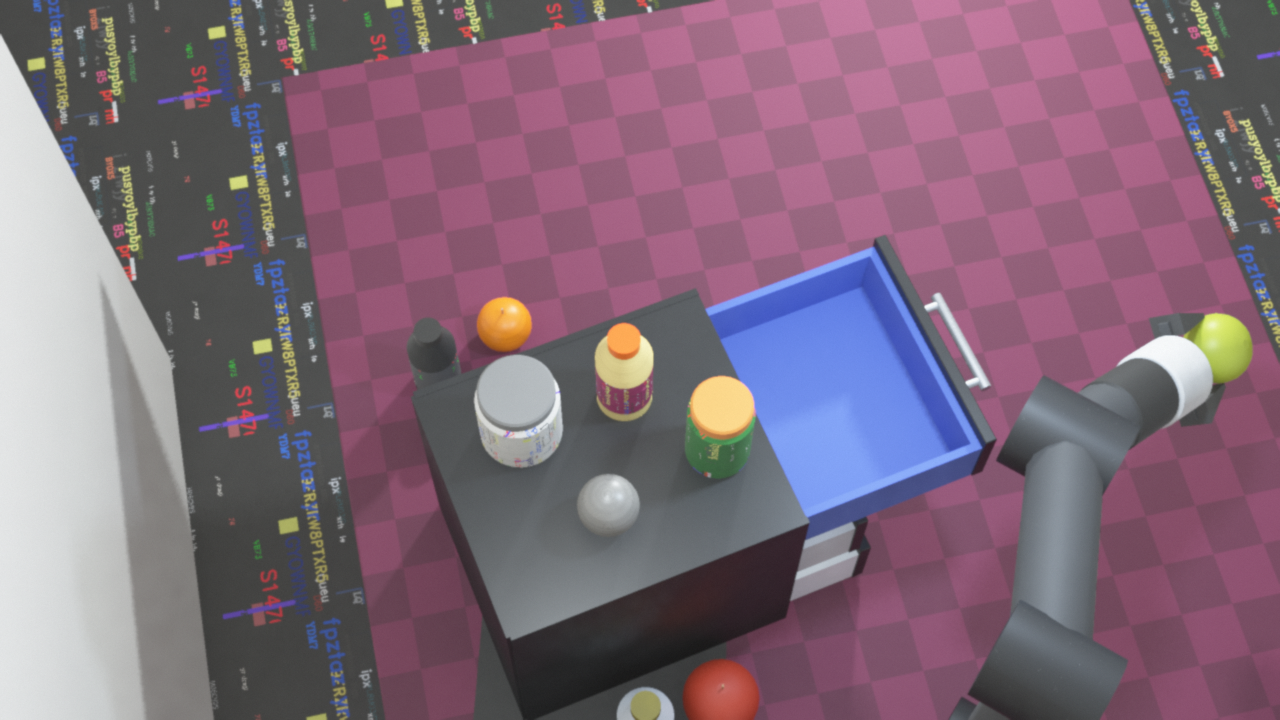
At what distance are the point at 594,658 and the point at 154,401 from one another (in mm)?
1080

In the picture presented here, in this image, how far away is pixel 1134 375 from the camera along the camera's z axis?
172.5 cm

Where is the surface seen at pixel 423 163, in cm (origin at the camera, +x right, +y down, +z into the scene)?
(-25.9, -23.5, 218.2)

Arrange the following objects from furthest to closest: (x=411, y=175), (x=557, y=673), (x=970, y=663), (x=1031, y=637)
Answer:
(x=411, y=175)
(x=970, y=663)
(x=557, y=673)
(x=1031, y=637)

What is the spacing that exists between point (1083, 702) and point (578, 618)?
1.500 feet

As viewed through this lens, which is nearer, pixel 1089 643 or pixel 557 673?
pixel 1089 643

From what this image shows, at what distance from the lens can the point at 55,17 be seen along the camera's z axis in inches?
122.49

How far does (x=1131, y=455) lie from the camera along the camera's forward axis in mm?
2021

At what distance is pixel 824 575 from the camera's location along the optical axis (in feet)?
6.250

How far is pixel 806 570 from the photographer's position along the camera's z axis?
74.04 inches

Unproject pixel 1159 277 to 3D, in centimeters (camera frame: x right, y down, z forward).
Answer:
(60.5, -9.6, 211.9)

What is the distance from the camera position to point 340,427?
6.665ft

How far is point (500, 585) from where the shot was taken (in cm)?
165.2

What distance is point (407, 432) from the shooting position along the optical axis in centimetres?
202.9

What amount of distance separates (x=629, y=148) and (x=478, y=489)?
64.0 centimetres

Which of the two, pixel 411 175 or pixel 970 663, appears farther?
pixel 411 175

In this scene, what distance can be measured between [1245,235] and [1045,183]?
2.975 ft

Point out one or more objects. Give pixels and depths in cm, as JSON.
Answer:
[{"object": "ball", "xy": [608, 505], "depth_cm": 162.7}]
